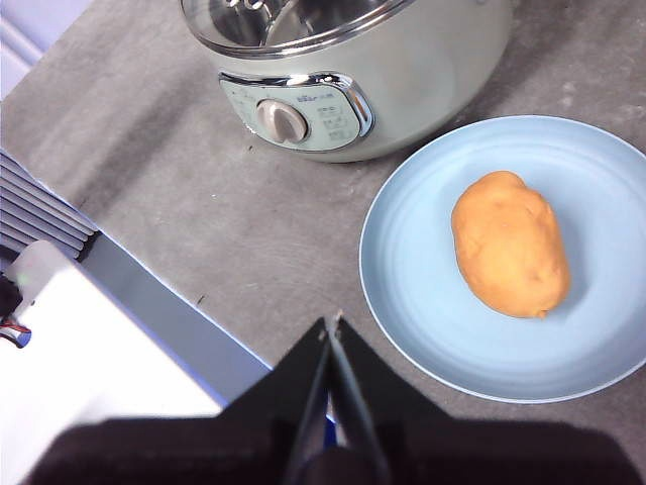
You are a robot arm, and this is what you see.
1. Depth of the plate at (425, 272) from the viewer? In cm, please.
About 33.0 centimeters.
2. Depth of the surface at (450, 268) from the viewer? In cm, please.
About 32.4 centimeters.
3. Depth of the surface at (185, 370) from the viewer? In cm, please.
About 37.2 centimeters.
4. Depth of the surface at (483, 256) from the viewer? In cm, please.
About 26.7 centimeters.
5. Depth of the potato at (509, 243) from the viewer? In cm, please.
About 26.0 centimeters.
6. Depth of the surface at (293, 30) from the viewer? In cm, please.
About 42.3 centimeters.
